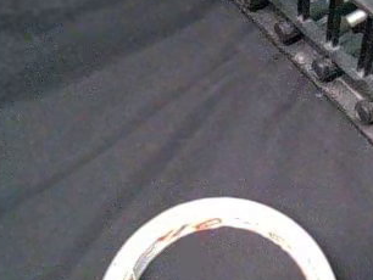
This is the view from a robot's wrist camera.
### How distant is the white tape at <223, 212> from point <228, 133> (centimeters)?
About 4.7 cm.

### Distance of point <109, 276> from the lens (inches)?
About 7.6 in.

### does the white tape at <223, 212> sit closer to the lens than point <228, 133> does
Yep.

